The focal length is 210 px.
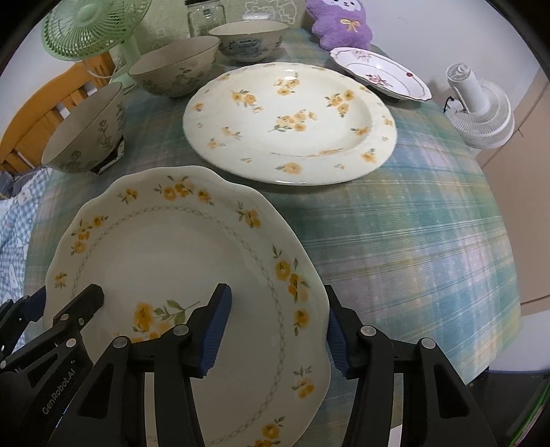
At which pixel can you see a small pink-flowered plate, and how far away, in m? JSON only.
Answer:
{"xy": [382, 72], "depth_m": 0.259}

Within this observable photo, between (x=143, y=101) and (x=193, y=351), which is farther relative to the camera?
(x=143, y=101)

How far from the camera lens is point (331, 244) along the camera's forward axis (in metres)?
0.154

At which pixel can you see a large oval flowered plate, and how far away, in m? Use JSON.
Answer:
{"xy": [288, 120], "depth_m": 0.194}

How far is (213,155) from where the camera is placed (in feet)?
0.464

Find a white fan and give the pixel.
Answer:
(477, 110)

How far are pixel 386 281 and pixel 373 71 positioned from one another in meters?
0.354

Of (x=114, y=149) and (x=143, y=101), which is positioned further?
(x=143, y=101)

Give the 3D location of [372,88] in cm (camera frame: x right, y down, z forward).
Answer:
(15.2, -22.4, 24.0)

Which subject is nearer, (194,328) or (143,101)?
(194,328)

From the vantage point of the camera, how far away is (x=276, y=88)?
0.210 m

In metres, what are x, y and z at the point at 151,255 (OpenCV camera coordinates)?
(-0.085, 0.014, 0.130)

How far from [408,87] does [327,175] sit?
0.306 m

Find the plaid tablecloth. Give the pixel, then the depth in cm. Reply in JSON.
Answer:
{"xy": [395, 240], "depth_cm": 15.5}

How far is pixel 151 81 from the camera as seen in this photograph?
0.165m

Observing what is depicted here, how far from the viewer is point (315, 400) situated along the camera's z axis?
0.077m

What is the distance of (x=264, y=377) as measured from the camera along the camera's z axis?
0.323ft

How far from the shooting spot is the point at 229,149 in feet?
0.471

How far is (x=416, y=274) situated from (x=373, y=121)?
5.62 inches

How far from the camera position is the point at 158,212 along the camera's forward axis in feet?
0.434

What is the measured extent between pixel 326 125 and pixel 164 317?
0.720 ft
